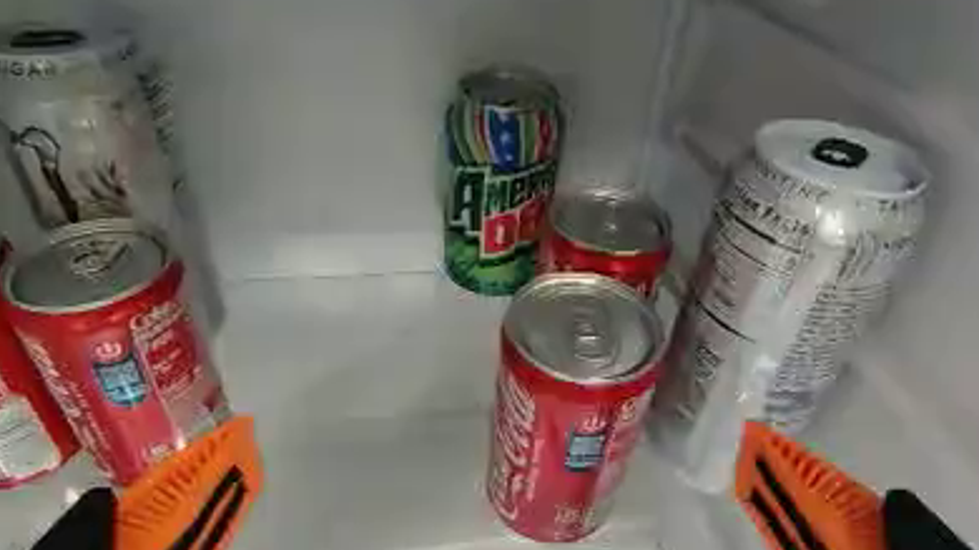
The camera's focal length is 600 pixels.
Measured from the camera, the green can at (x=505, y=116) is 12.0 inches away.
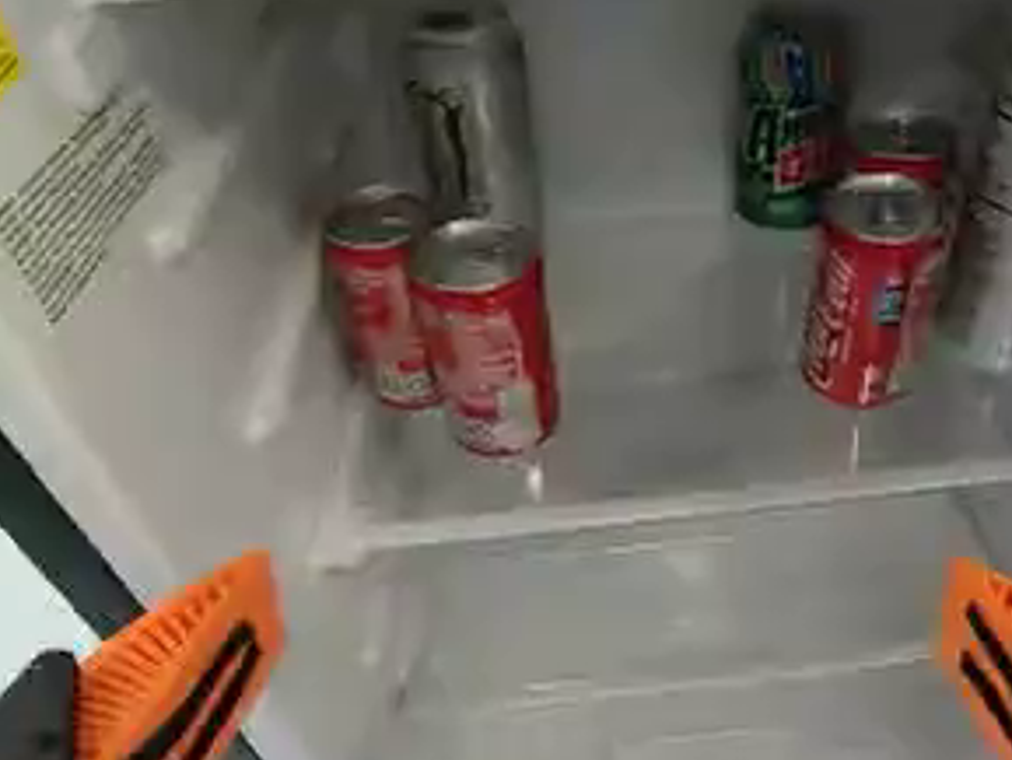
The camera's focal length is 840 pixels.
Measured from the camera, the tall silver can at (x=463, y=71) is 16.3 inches away.
